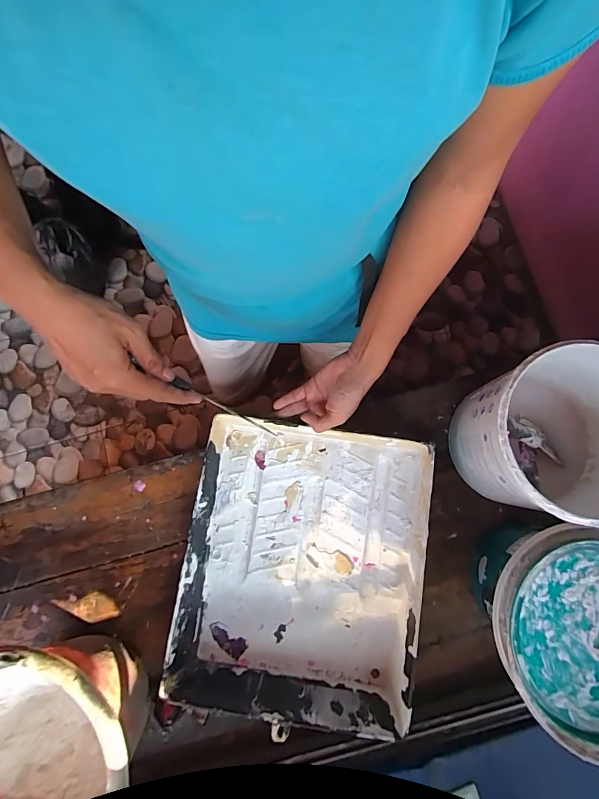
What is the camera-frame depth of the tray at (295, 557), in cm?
50.1
